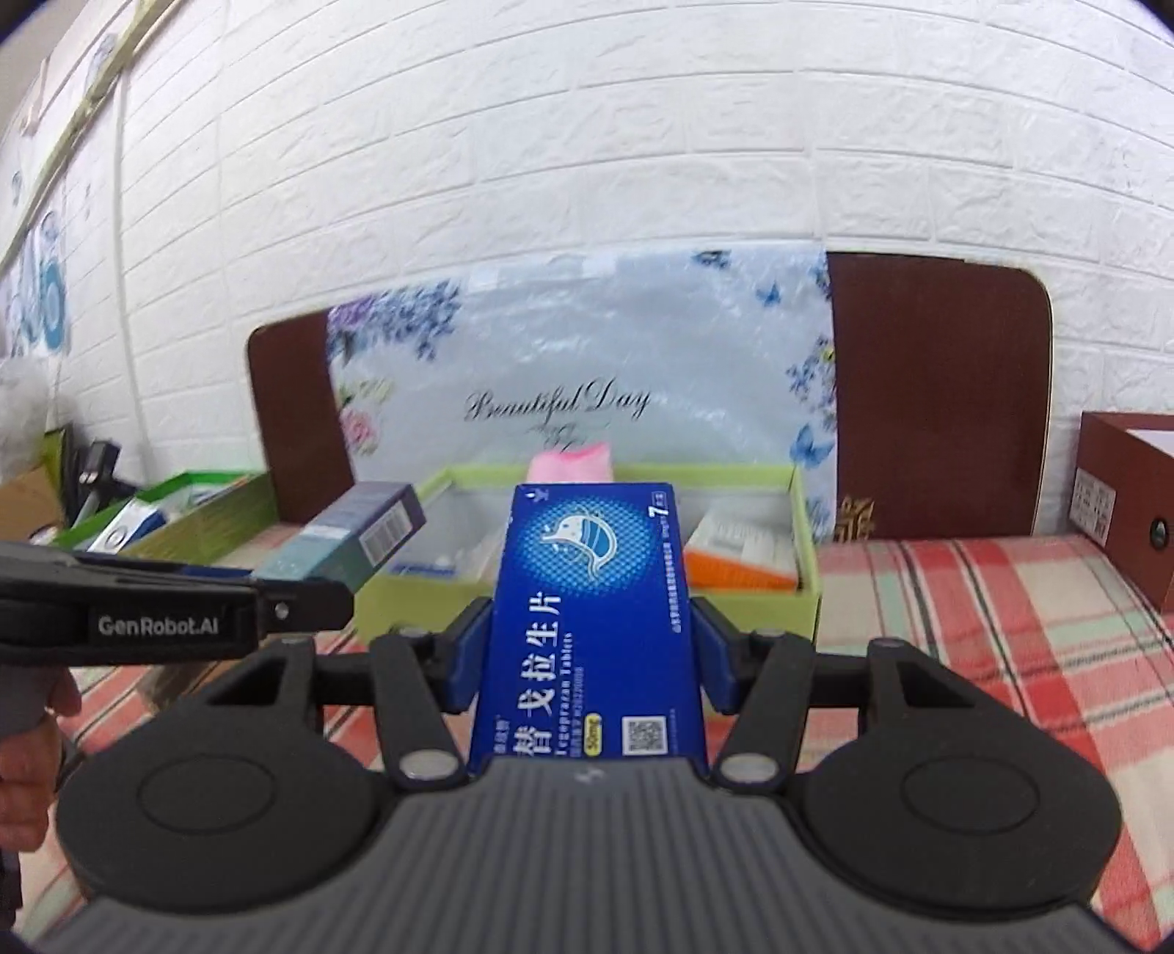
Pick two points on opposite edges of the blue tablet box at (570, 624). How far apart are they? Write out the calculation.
Actual span ≈ 4.8 cm
Edges: (491, 627), (691, 620)
Span in the image = √((691 - 491)² + (627 - 620)²) = 200 px
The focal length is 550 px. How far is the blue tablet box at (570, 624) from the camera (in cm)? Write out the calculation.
Depth = focal length × actual span / span in the image = 550 × 4.8 / 200 = 13.2 cm
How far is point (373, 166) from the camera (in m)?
0.469
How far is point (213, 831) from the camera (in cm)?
3.6
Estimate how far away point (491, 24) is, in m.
0.387
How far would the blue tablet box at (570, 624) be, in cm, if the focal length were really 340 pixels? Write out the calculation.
Depth = focal length × actual span / span in the image = 340 × 4.8 / 200 = 8.2 cm
